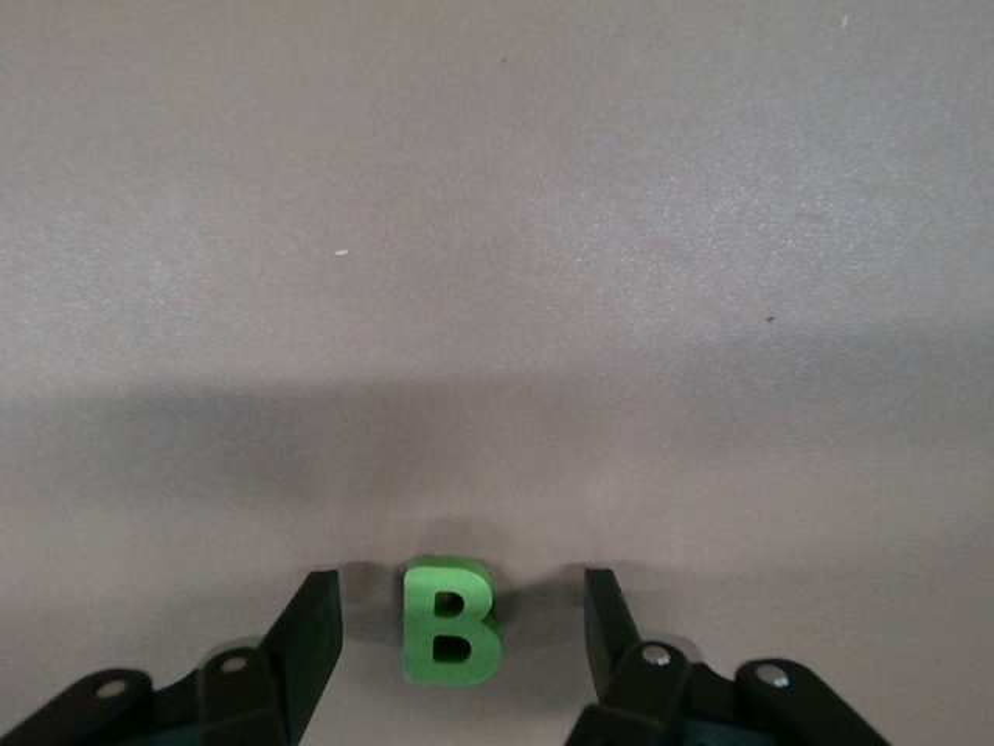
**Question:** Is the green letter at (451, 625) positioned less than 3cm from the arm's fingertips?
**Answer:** yes

